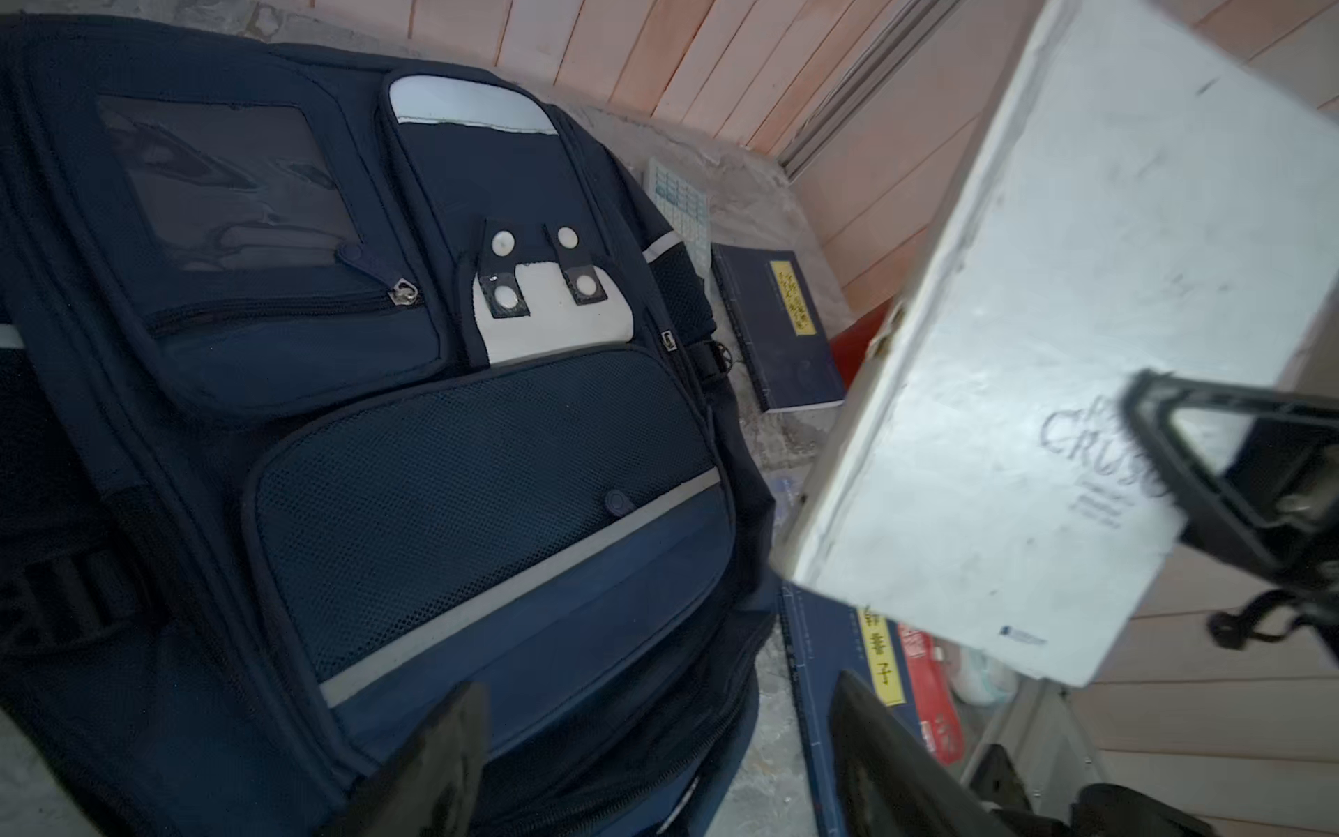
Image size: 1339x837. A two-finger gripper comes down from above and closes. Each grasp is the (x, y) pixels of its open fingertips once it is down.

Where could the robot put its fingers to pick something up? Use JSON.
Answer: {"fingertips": [[470, 216], [522, 271]]}

